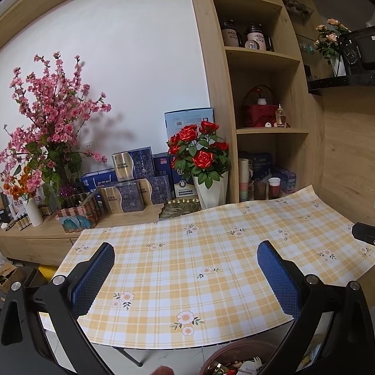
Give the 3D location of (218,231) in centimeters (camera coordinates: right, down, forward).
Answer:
(11.8, 16.7, 65.2)

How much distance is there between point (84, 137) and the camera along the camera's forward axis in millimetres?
1003

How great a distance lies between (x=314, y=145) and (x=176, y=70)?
88.9 centimetres

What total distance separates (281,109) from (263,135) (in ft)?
1.01

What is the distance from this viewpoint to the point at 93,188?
1013mm

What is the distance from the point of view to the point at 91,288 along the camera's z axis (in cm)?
7.2

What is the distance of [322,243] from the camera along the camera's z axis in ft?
1.54

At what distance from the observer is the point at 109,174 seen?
1.00 m

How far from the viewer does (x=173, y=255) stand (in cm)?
55.4

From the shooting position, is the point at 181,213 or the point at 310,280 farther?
the point at 181,213

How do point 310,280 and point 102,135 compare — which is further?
point 102,135

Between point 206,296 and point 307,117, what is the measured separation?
34.98 inches

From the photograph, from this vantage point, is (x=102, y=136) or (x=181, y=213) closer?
(x=181, y=213)

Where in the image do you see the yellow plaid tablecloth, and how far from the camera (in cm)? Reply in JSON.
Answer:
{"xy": [200, 254], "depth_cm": 54.6}

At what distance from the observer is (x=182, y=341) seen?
0.27 meters

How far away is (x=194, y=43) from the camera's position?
0.83 m

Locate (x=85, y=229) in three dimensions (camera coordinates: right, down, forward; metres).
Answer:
(-0.500, 0.206, 0.754)

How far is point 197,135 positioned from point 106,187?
1.914 feet
